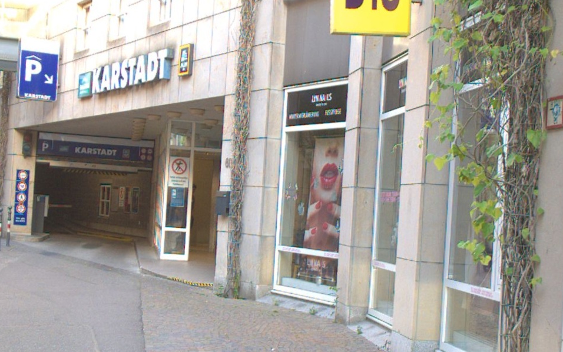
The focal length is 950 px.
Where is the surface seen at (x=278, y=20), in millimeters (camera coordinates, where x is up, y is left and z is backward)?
(2380, 45, -15304)

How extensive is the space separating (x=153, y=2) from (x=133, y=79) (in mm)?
1578

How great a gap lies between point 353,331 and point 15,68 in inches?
747

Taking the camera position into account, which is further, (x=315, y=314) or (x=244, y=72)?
(x=244, y=72)

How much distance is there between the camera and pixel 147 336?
10510 millimetres

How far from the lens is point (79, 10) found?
24.0 meters

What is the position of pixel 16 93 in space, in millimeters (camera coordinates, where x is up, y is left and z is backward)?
(2034, 6814, -24212)

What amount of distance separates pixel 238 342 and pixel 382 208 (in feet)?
10.00

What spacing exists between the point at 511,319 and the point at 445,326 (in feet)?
8.84

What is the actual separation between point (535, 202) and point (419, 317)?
10.3 ft

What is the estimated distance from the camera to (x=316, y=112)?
1444 cm

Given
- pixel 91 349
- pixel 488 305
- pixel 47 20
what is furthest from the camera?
pixel 47 20

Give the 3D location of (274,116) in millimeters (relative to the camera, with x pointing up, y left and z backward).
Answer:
(907, 125, -15268)

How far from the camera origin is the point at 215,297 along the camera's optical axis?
1514 centimetres

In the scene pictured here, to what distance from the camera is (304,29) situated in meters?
14.9

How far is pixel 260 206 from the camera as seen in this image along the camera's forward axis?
1517cm

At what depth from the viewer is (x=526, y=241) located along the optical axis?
667 centimetres

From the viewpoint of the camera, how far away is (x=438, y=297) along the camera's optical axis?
31.3ft

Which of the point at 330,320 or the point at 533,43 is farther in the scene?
the point at 330,320

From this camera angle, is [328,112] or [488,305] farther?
[328,112]

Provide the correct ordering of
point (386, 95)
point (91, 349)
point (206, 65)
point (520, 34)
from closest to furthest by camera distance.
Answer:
1. point (520, 34)
2. point (91, 349)
3. point (386, 95)
4. point (206, 65)

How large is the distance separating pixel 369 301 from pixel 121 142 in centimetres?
1810

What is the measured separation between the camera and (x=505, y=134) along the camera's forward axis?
671 cm
